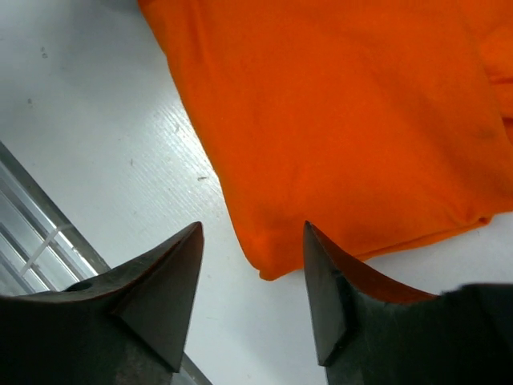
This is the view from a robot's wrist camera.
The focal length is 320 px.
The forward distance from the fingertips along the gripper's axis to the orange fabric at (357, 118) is 3.0 in.
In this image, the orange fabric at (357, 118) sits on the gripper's right.
